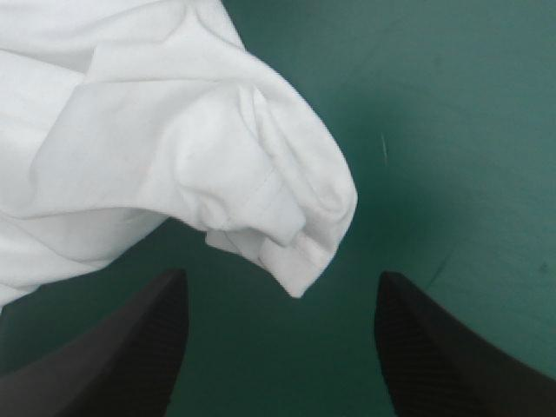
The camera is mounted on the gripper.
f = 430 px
Wrist camera up/down from the gripper's centerline toward the fabric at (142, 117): Up.
the fabric depth along approach from fingertips: 4 centimeters.
the fabric lateral displacement relative to the gripper: Left 5 centimeters.
